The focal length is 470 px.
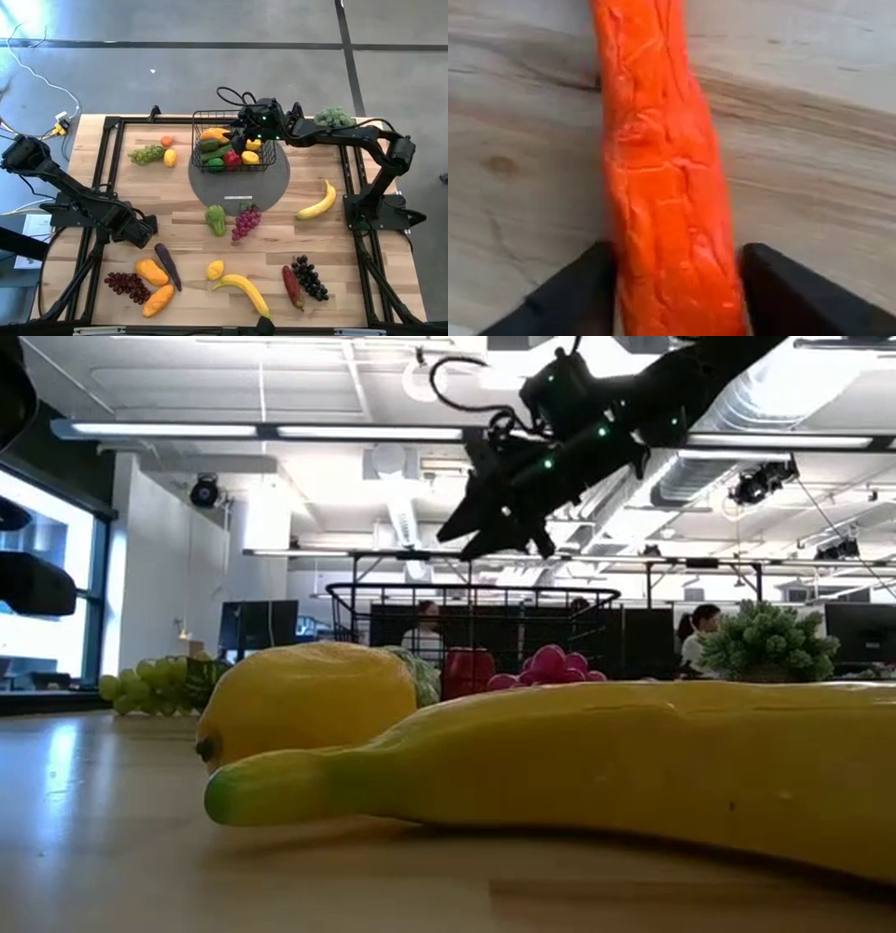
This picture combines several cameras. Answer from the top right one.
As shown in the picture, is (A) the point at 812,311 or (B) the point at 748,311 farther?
(B) the point at 748,311

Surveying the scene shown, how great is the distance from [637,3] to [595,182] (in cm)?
4.1

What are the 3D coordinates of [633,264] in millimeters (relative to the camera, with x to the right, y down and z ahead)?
(-7, 17, 82)

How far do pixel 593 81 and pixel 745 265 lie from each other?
0.050 metres

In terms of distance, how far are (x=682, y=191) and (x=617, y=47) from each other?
0.026m

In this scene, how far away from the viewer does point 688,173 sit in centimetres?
8.1

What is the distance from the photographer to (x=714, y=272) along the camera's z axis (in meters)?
0.083

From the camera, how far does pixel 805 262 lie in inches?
4.30

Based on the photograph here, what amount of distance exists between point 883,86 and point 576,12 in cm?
6.2

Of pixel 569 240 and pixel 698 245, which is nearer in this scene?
pixel 698 245

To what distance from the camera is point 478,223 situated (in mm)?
105

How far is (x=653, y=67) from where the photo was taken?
78mm

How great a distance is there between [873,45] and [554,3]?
6.1 cm

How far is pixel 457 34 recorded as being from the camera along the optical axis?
0.091m

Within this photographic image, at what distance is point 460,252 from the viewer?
0.107 meters

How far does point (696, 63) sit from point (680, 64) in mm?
15

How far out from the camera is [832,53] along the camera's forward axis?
9.3cm

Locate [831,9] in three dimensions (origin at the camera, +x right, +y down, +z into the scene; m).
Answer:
(0.030, -0.030, 0.091)

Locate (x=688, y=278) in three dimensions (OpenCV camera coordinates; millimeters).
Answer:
(3, 19, 83)

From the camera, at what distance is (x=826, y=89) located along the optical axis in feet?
0.314

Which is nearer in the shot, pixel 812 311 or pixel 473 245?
pixel 812 311
